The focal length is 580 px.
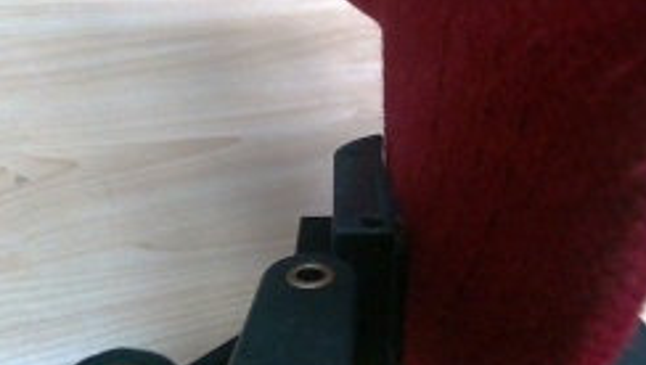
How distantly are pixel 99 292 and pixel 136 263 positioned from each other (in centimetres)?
1.7

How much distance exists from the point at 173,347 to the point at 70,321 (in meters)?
0.035

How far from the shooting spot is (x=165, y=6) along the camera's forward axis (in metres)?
0.344

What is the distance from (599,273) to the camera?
53 millimetres

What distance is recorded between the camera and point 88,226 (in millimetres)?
224

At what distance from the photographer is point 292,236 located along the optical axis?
0.240m

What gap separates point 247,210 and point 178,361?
0.072 m

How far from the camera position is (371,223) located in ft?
0.280

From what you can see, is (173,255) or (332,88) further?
(332,88)

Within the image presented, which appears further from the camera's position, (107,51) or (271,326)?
(107,51)

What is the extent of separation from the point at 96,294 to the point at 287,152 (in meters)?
0.108

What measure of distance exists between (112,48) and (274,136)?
3.97 inches

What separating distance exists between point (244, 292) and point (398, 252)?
0.471 feet

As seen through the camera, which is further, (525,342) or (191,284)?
(191,284)

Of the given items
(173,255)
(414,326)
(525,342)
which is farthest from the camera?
(173,255)

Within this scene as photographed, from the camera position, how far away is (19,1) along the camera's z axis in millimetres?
318

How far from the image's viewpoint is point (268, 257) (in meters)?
0.230

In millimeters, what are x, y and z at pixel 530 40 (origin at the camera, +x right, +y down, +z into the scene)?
(19, -13, 51)

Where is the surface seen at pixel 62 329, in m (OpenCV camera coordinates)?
(-0.086, 0.048, 0.194)

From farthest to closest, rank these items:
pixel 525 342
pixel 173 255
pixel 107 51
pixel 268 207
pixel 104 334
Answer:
1. pixel 107 51
2. pixel 268 207
3. pixel 173 255
4. pixel 104 334
5. pixel 525 342

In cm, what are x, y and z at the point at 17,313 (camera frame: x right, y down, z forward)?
(-10.1, 4.3, 19.4)

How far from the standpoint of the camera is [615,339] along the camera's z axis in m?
0.056

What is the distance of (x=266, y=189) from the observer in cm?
25.7
